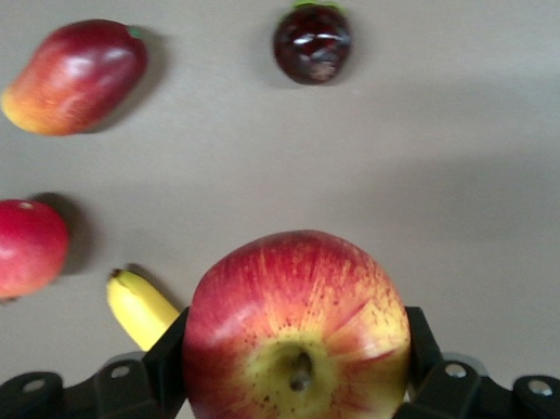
Where in the image can you see the red-yellow mango-like fruit?
x=74, y=76
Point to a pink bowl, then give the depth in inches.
I can't tell, because I don't see any pink bowl.
Give a pixel on the dark round fruit, and its distance along the optical axis in inches.
x=312, y=43, 11.8 inches
Point to an apple.
x=295, y=329
